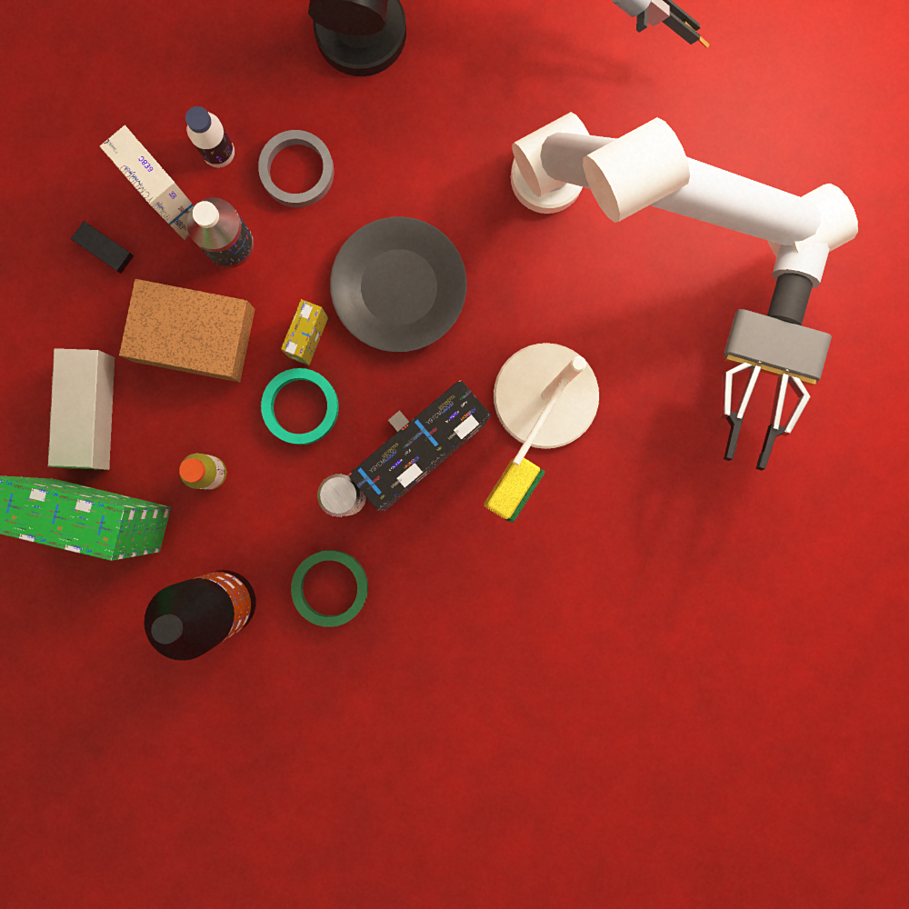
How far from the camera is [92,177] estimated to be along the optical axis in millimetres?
1481

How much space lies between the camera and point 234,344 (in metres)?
1.410

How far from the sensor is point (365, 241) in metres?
1.467

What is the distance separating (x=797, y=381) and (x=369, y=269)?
584 mm

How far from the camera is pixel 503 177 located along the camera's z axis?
1490 millimetres

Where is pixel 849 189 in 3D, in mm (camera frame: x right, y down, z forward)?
(550, -369, 1496)

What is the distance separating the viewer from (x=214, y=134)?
138.4cm

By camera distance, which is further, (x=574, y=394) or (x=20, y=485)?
(x=574, y=394)

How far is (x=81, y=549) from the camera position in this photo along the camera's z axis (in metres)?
1.241

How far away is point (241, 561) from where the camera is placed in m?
1.461

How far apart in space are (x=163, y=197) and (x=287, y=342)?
9.16 inches

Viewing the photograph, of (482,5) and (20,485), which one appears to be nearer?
(20,485)

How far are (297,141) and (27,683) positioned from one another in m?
0.821

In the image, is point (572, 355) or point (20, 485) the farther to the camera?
point (572, 355)

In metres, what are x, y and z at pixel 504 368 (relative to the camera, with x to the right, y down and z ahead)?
(0.067, -0.117, 1.464)

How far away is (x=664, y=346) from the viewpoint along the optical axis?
4.864 feet

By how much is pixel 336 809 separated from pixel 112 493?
523 mm
